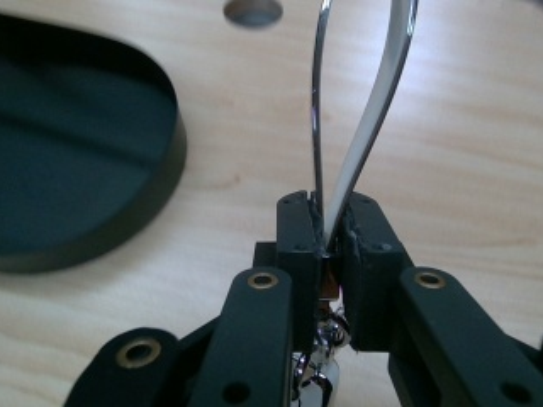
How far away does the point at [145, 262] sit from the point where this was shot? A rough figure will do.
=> The depth is 8 inches.
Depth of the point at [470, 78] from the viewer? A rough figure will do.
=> Its depth is about 11 inches.
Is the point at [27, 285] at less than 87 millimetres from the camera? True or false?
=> false
